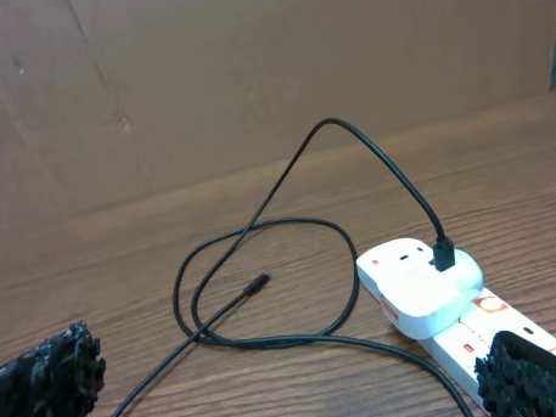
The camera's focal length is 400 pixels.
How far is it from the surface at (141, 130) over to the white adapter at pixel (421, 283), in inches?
Straight line: 18.9 in.
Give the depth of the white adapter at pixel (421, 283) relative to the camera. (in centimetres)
26.4 cm.
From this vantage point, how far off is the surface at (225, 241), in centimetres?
Depth: 47.1 cm.
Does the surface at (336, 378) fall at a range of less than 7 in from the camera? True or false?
false
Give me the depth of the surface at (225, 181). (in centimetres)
It's roughly 61.4 cm from the lens.
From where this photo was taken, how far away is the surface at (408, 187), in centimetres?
Estimated at 25.4 cm.
